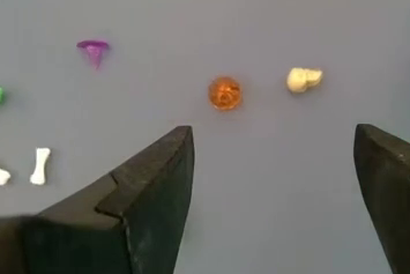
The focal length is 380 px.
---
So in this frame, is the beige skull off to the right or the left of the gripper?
Right

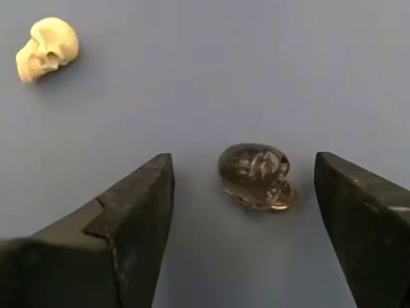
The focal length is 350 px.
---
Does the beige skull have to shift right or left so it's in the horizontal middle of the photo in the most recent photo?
Right

